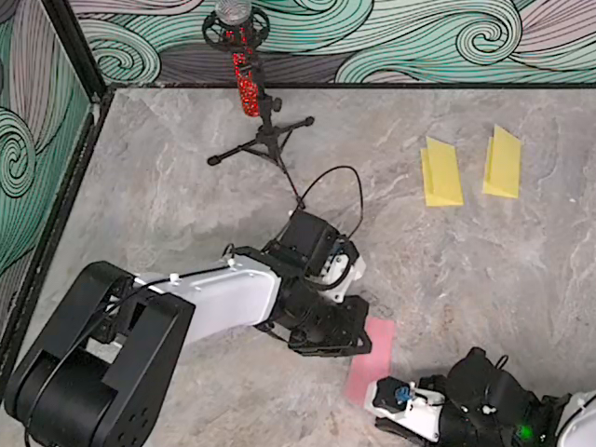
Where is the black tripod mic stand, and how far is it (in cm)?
(244, 28), 97.9 cm
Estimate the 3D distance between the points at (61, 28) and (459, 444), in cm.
91.6
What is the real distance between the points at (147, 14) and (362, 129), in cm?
42.1
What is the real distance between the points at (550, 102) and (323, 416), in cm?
66.4
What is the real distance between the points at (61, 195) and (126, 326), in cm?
71.0
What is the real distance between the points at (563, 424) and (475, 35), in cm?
71.7
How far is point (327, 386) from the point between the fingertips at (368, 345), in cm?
7.5
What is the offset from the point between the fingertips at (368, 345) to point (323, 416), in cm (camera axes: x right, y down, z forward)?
-5.5, 7.3, -5.4
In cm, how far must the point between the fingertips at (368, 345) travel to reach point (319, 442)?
13.5
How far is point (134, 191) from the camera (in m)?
1.090
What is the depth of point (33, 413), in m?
0.472
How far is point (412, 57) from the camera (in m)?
1.224
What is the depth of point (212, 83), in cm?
127.1
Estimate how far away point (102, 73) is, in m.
1.252
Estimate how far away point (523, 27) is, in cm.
119.1
